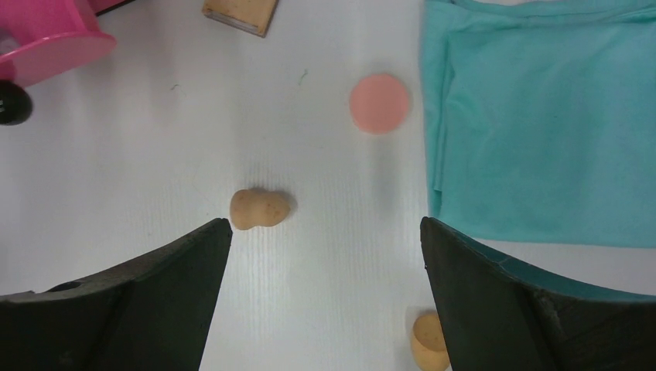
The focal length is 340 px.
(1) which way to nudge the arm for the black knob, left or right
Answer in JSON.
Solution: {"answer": "left"}
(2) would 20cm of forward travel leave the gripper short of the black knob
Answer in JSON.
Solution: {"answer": false}
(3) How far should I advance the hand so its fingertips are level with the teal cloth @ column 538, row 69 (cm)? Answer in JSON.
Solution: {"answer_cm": 17.9}
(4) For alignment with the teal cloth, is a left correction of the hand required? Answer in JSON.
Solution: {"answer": false}
